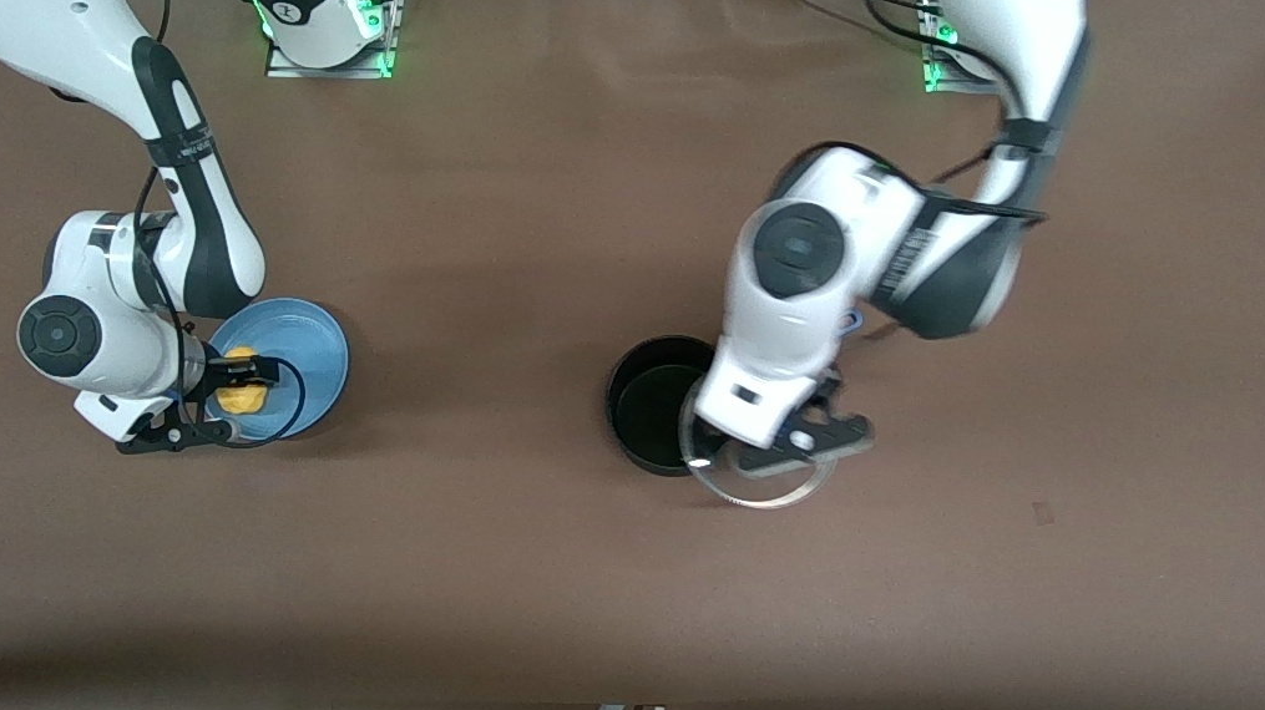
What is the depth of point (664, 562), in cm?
102.3
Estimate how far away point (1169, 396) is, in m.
1.090
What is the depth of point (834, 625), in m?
0.997
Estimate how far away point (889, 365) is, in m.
1.105
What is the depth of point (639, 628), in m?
0.997
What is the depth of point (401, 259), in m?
1.159
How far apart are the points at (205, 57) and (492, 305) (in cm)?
63.3
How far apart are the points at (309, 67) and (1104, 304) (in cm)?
122.8
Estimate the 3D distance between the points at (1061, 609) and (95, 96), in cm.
114.7
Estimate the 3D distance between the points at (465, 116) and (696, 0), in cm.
40.6
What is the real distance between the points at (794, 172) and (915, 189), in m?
0.089
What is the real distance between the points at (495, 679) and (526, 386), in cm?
36.8
